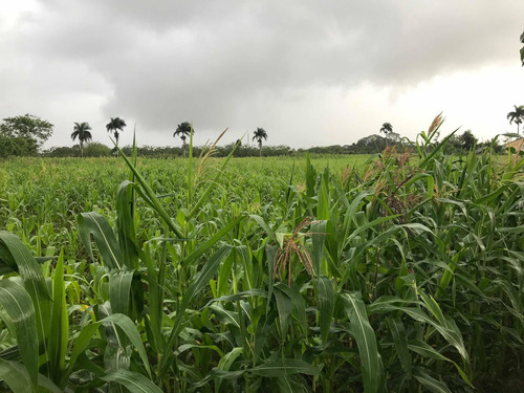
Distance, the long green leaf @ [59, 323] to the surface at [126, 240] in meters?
0.4 m
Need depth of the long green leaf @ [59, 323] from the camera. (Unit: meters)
1.8 m
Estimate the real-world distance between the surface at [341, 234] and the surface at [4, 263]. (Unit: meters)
1.4 m
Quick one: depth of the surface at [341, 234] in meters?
1.9 m
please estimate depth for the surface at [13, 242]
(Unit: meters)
1.8 m
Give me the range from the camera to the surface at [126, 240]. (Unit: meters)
1.9 m
